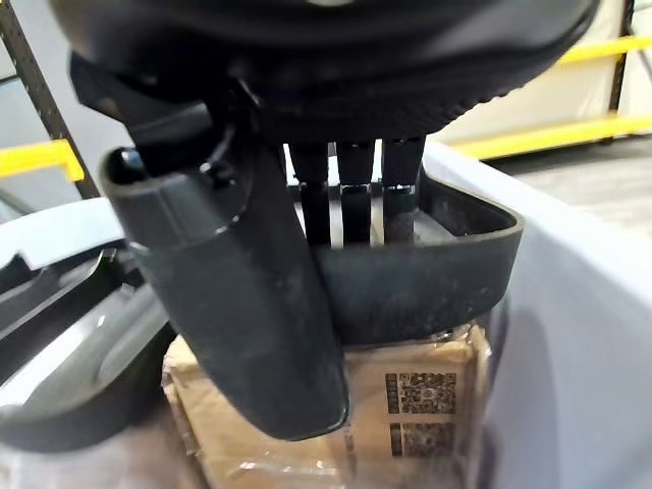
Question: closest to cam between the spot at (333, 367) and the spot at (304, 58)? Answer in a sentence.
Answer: In this photo, of the spot at (333, 367) and the spot at (304, 58), the one closer to the camera is the spot at (304, 58).

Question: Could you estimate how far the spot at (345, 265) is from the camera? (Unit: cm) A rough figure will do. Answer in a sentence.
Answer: From where the picture was taken, the spot at (345, 265) is about 8 cm away.

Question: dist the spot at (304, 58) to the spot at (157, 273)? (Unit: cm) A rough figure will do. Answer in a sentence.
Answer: The segment joining the spot at (304, 58) and the spot at (157, 273) has a length of 5 cm.

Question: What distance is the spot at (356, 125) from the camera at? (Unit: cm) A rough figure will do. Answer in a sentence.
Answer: The distance between the camera and the spot at (356, 125) comes out to 7 cm.

